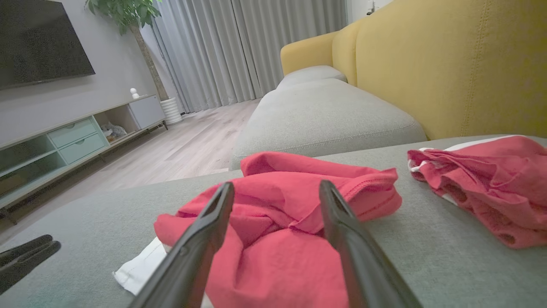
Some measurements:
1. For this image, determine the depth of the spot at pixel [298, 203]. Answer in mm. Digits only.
190
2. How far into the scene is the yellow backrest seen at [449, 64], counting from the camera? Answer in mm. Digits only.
455
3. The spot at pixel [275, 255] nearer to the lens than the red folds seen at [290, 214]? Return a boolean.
true
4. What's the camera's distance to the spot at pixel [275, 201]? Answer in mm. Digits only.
210
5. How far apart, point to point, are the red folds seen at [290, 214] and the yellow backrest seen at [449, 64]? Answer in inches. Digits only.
21
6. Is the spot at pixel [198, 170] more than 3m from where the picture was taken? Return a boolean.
false
